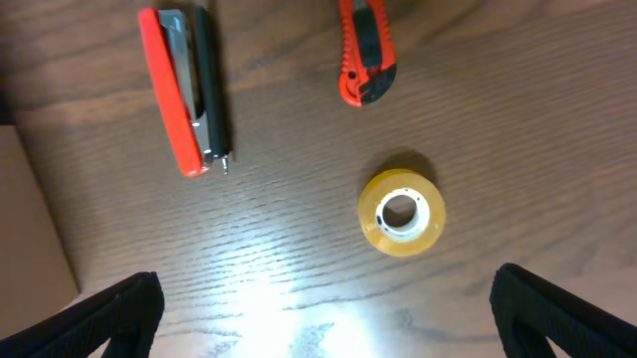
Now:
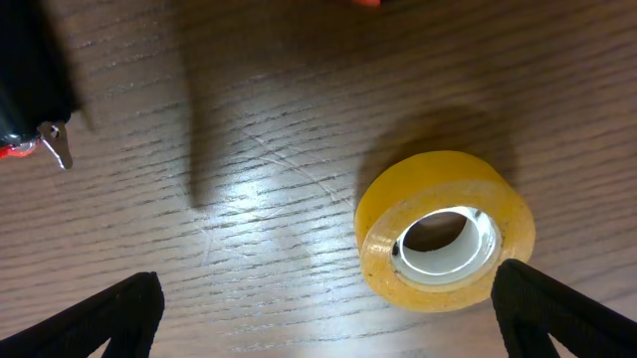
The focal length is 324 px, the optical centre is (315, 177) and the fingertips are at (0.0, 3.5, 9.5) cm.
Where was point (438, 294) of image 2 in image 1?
[403, 244]
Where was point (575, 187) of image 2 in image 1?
[469, 188]
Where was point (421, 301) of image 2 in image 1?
[395, 249]
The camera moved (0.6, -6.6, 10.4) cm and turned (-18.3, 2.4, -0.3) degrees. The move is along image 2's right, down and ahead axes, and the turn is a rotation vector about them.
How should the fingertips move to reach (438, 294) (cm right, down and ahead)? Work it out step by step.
Same point in image 1: (403, 244)
Lens distortion: small
Without the rotation = (403, 244) rotated by (18.3, -2.4, 0.3) degrees = (387, 140)
Shift in y = 140 - 294 = -154 px
Pixels from centre = 140 - 177 = -37 px
Depth = (focal length · move down - pixels from centre · move ahead) / shift = (324 · (-6.6) - (-37) · 10.4) / (-154) = (-2138.4 - (-384.8)) / (-154) = -1753.6 / (-154) = 11.4 cm
Right of the camera = (x - centre x) · depth / focal length = (438 - 315) · 11.4 / 324 = 4.3 cm
Down from the camera = (y - centre y) · depth / focal length = (294 - 177) · 11.4 / 324 = 4.1 cm
Offset = (right, down, depth) - fingertips = (4.3, 4.1, 11.4) - (0.0, 3.5, 9.5) = (4.3, 0.6, 1.9) cm
Between the fingers? no
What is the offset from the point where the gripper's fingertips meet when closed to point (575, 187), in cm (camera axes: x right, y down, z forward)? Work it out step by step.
Same point in image 1: (469, 188)
Lens distortion: small
Without the rotation = (469, 188) rotated by (18.3, -2.4, 0.3) degrees = (459, 84)
Shift in x = 459 - 575 = -116 px
Pixels from centre = 459 - 315 = 144 px
Depth = (focal length · move right - pixels from centre · move ahead) / shift = (324 · 0.6 - 144 · 10.4) / (-116) = (194.4 - 1497.6) / (-116) = -1303.2 / (-116) = 11.2 cm
Right of the camera = (x - centre x) · depth / focal length = (575 - 315) · 11.2 / 324 = 9.0 cm
Down from the camera = (y - centre y) · depth / focal length = (187 - 177) · 11.2 / 324 = 0.3 cm
Offset = (right, down, depth) - fingertips = (9.0, 0.3, 11.2) - (0.0, 3.5, 9.5) = (9.0, -3.2, 1.7) cm
Between the fingers? no
